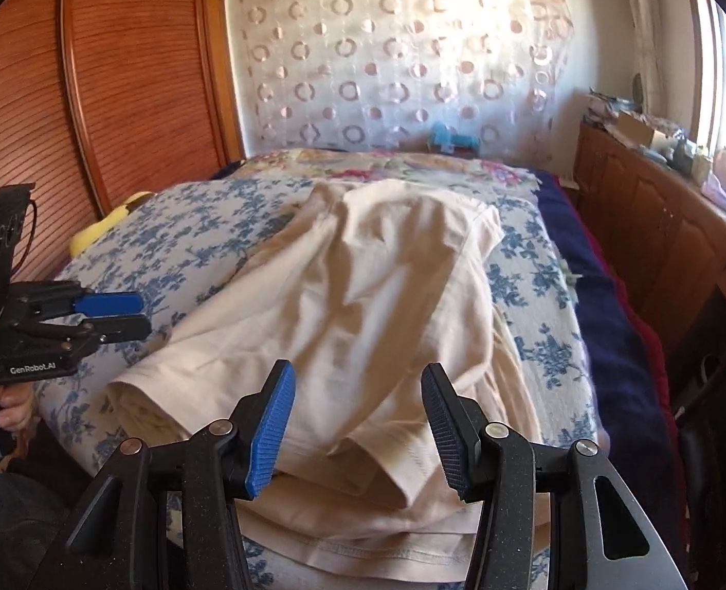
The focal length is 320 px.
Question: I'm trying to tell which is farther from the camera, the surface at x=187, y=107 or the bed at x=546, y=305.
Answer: The surface at x=187, y=107

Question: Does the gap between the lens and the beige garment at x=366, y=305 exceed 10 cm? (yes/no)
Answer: Yes

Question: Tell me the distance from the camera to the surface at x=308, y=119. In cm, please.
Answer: Approx. 195.8 cm

